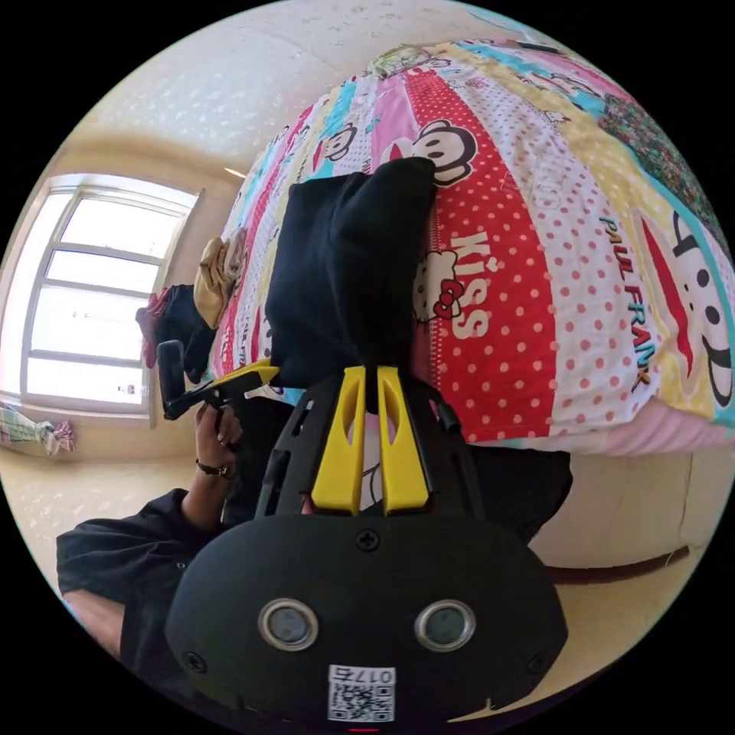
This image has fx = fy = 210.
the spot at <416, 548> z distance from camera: 1.6 inches
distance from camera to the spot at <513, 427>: 5.9 inches
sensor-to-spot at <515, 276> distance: 5.7 inches
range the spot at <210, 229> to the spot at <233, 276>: 46.5 inches
